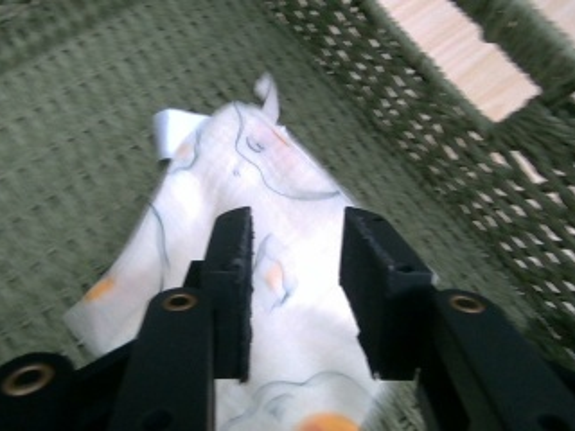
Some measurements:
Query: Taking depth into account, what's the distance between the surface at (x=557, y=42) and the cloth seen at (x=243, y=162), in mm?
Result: About 131 mm
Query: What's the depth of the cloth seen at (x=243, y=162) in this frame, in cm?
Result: About 19.7 cm
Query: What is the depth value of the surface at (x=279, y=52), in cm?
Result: About 24.4 cm
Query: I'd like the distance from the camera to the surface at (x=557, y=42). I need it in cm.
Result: About 12.9 cm
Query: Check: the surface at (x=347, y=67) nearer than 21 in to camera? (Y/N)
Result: Y
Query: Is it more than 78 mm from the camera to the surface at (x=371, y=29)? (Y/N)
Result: Y
